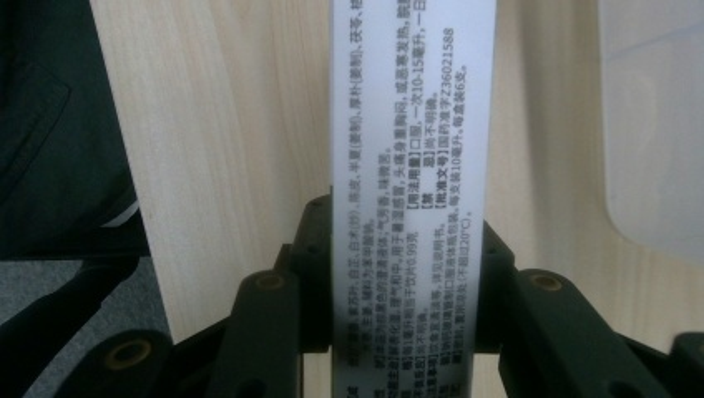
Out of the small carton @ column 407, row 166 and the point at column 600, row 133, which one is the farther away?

The point at column 600, row 133 lies farther out.

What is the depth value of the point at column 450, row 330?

Roughly 6.9 cm.

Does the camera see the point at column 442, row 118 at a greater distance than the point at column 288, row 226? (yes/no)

No.

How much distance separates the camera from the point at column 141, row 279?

Estimated at 76.5 cm.

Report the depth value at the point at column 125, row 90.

Its depth is about 15.5 cm.

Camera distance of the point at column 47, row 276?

About 74.4 cm from the camera.

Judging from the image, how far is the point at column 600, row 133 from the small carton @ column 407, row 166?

About 15.4 cm, straight-line.

